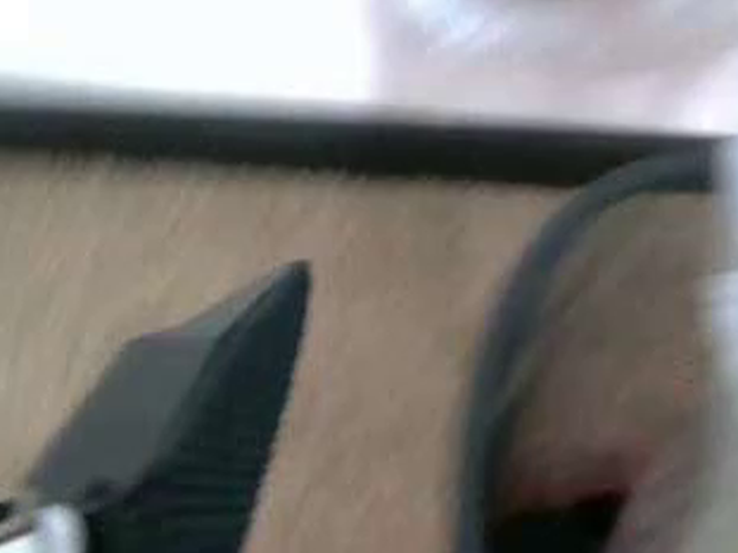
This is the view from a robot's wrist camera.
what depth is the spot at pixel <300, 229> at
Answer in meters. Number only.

0.570

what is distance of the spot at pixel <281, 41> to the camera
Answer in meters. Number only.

0.505

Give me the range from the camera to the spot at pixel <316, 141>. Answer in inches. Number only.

22.2

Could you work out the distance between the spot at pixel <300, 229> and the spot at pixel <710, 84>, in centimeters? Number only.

31.1

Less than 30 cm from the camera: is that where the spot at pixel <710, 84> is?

No.

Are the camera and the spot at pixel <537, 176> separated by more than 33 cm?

Yes.

